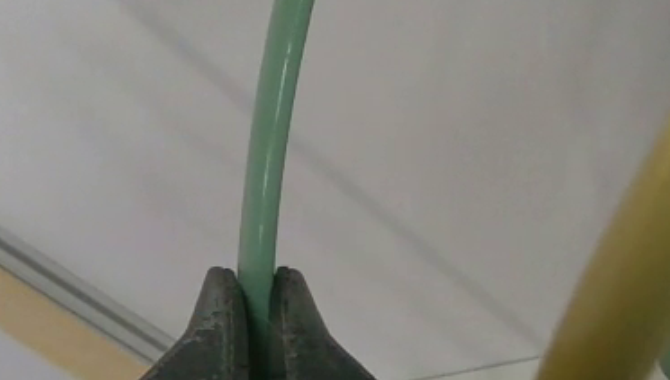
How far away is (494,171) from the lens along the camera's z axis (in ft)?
1.74

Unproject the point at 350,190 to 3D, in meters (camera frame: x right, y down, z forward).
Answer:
(0.010, 0.000, 0.583)

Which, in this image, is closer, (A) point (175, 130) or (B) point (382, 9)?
(B) point (382, 9)

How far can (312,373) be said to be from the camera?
9.4cm

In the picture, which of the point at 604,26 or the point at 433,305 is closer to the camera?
the point at 604,26

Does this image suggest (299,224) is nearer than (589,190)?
No

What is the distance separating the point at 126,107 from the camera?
0.58 m

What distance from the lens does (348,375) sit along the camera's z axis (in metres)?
0.09

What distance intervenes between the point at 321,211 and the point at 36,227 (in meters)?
0.32

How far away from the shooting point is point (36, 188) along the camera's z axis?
0.70m

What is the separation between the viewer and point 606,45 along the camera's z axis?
43.3cm

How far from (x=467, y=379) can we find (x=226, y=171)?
1.021 ft

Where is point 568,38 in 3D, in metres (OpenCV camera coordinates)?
(0.126, -0.083, 0.436)

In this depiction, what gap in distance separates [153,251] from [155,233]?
0.105 ft

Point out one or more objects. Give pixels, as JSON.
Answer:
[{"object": "green hanger", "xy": [296, 31]}]

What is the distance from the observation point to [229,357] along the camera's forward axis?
9.8cm

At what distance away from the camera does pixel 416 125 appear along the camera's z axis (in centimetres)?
51.5

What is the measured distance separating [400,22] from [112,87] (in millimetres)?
230
